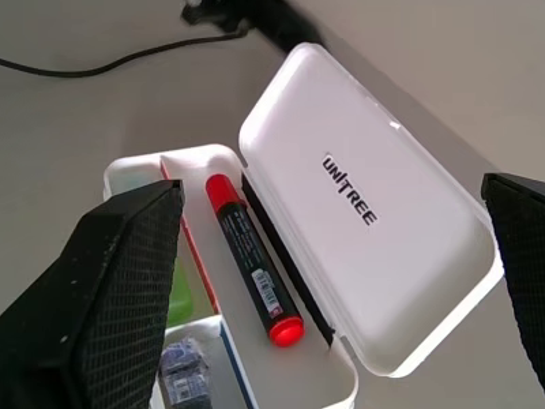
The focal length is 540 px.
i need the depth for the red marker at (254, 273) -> 0.294 m
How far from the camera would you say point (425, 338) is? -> 0.231 m
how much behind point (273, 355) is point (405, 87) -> 0.219 m
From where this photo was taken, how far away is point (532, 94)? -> 0.521 m
